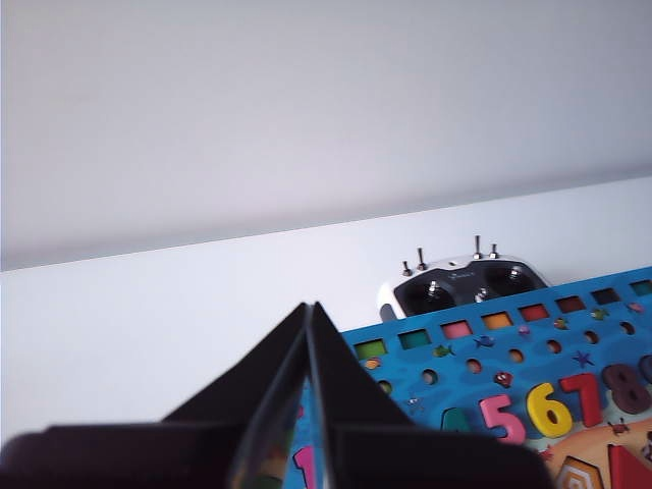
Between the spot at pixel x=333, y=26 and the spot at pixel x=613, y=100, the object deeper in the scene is the spot at pixel x=613, y=100.
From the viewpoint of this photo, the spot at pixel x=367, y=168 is 650 millimetres away.
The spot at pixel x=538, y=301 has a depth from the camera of 448 millimetres.
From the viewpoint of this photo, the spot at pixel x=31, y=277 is 543 millimetres away.
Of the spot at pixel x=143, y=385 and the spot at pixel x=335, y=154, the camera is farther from the spot at pixel x=335, y=154.
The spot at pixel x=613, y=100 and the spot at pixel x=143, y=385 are 753 millimetres apart.
